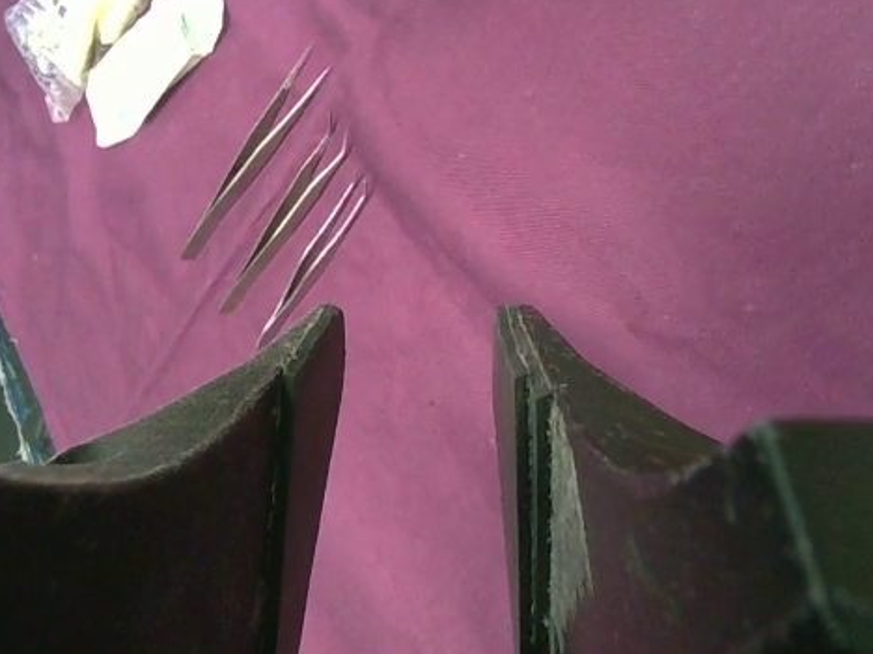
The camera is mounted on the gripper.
gap fingertips the tweezers at (271, 133)	22.0 cm
